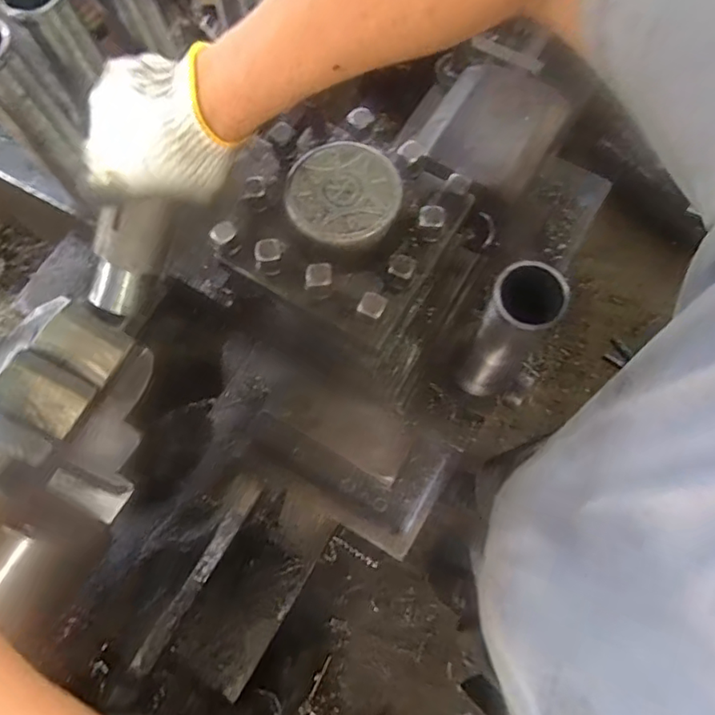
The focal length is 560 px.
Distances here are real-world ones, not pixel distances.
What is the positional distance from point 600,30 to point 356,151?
18.7 centimetres

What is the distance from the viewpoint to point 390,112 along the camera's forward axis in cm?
78.5

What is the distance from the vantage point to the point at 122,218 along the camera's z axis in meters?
0.429

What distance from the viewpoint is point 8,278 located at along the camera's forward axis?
48.73 inches

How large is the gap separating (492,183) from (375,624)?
43.67 inches

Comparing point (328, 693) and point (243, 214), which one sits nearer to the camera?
point (243, 214)

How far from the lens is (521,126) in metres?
0.549

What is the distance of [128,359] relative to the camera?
447 millimetres

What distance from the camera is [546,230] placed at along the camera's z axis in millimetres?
631

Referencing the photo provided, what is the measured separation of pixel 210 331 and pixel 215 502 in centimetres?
23.8

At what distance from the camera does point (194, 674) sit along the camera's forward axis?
600mm

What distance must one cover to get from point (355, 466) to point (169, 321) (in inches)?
12.41

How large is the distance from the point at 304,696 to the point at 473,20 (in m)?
1.354

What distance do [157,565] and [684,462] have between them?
0.477 m

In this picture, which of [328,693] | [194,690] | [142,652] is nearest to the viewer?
[142,652]

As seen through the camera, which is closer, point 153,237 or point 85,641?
point 153,237

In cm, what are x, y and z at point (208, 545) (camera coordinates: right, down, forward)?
(-14.7, 18.6, 55.4)

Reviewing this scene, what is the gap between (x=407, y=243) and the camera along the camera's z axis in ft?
1.389

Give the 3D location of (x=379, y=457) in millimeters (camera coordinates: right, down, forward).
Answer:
(22, 101, 562)

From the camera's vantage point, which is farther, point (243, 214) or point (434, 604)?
point (434, 604)

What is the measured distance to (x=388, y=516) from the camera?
21.57 inches

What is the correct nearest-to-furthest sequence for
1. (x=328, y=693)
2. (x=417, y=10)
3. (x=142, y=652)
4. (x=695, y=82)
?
(x=695, y=82) < (x=417, y=10) < (x=142, y=652) < (x=328, y=693)

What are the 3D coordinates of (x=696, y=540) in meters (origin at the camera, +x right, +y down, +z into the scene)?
(0.140, 0.075, 0.230)
